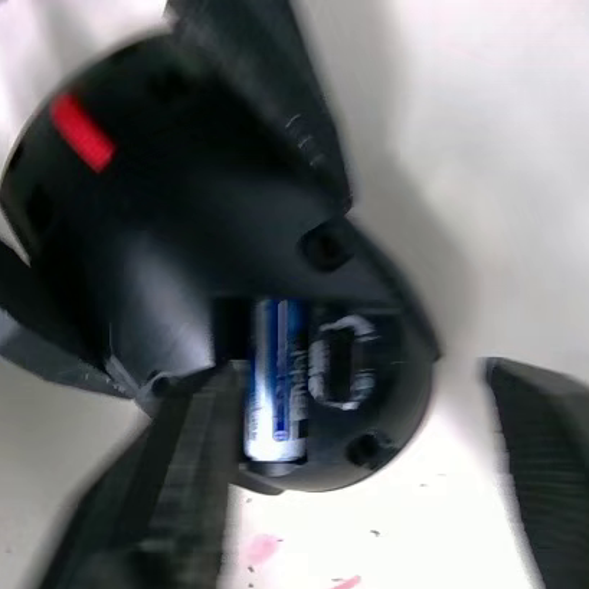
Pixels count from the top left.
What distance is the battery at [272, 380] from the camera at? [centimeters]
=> It's about 11.2 centimeters away.
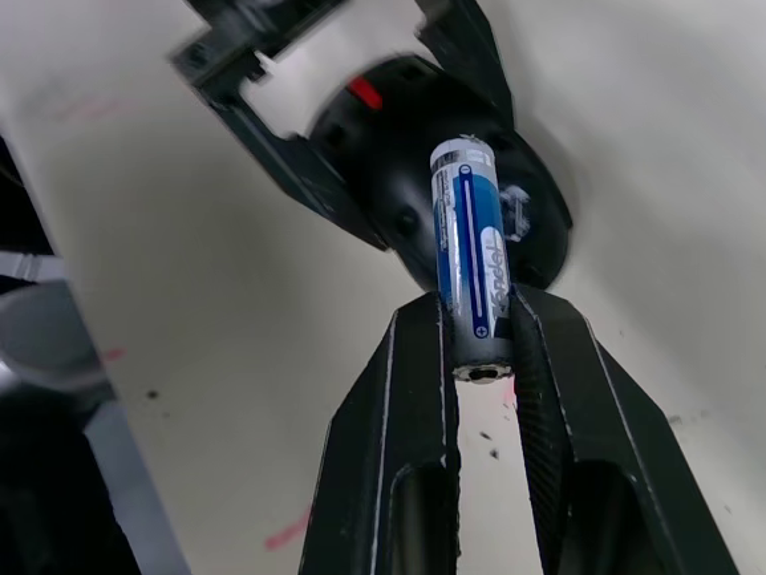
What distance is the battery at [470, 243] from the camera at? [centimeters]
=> It's about 10.1 centimeters away.
